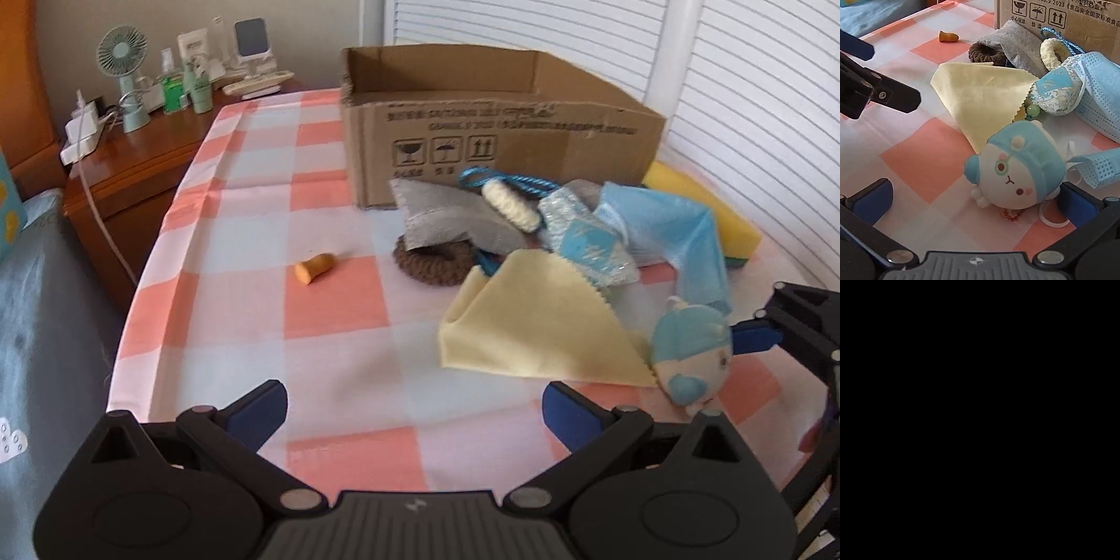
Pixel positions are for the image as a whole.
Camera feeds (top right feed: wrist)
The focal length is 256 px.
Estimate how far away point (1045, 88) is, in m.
0.184
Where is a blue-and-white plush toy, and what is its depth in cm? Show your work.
Pixel: (1017, 164)
Edge pixels: (987, 199), (1049, 136)
Size in pixels = √((1049 - 987)² + (199 - 136)²) = 88 px
Real size ≈ 4.5 cm
Depth = focal length · real size / size in pixels = 256 · 4.5 / 88 = 13.1 cm
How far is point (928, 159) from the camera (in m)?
0.167
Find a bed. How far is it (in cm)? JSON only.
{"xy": [847, 12], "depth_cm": 60.6}
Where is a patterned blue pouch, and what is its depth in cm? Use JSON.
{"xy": [1057, 89], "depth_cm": 17.6}
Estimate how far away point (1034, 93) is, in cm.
18.9
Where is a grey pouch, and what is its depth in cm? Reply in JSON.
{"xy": [1015, 43], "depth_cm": 23.5}
